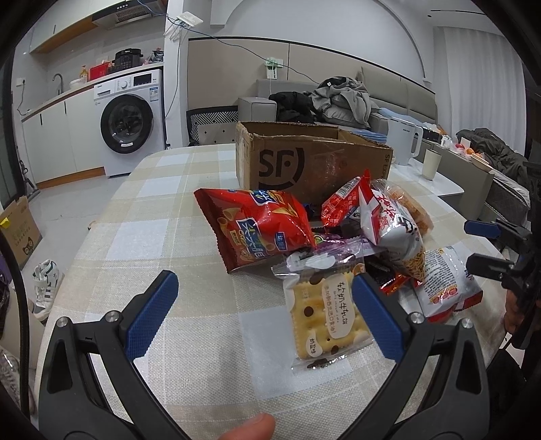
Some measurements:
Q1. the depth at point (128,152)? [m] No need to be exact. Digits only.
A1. 1.5

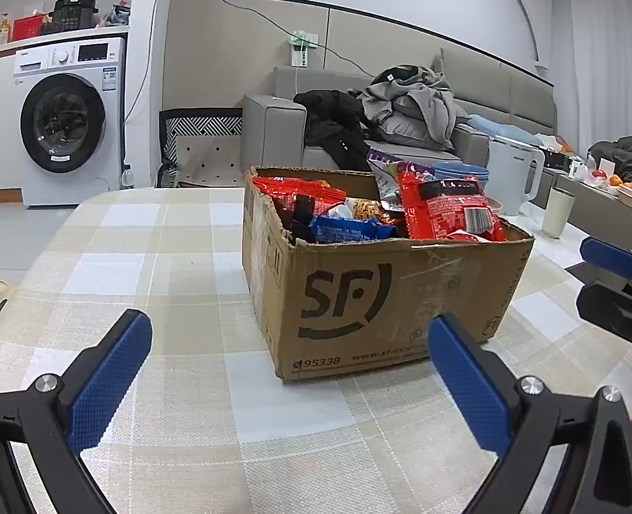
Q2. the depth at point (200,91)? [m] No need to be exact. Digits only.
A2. 2.0

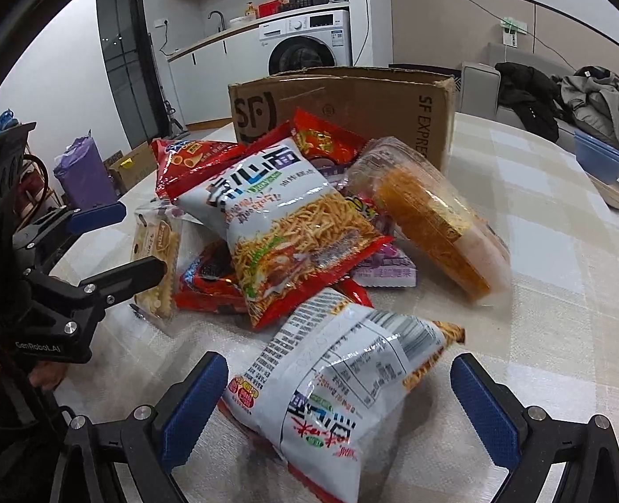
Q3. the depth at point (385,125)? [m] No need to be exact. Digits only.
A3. 0.2

